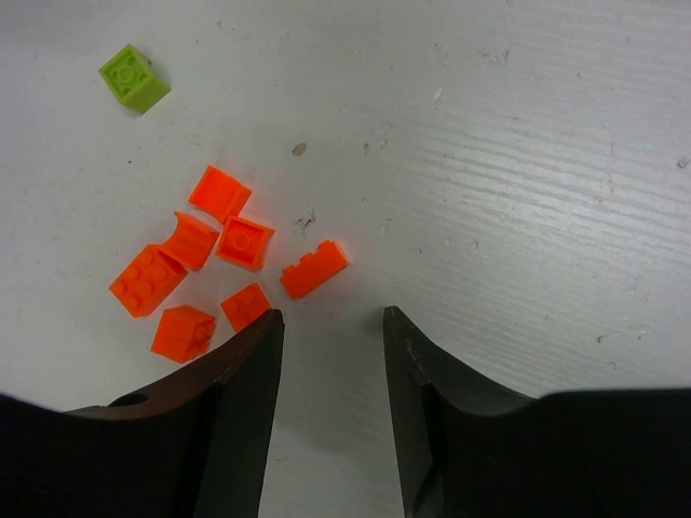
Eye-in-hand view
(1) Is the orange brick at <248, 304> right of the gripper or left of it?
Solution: Left
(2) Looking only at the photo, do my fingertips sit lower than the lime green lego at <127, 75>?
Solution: Yes
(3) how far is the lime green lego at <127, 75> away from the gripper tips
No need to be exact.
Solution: 0.12m
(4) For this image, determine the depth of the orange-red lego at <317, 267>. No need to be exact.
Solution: 0.15m
